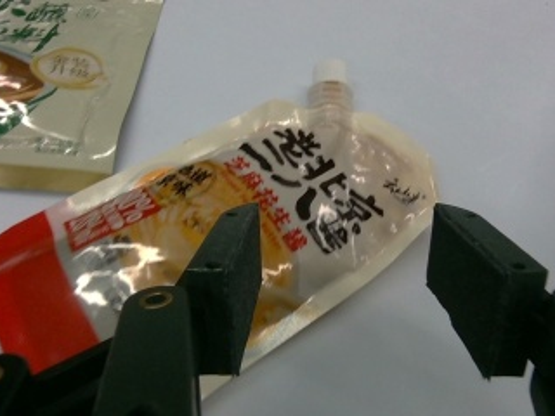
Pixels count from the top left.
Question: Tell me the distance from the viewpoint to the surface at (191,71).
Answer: Roughly 19.9 cm.

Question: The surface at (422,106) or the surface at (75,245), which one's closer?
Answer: The surface at (75,245).

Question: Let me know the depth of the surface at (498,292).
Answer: Roughly 6.7 cm.

